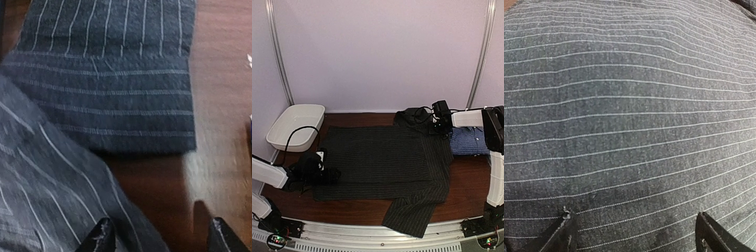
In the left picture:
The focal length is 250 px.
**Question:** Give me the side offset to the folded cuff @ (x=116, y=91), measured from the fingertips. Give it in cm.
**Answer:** Left 2.4 centimeters.

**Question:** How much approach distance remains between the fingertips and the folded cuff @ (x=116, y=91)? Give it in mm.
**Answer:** 66 millimeters.

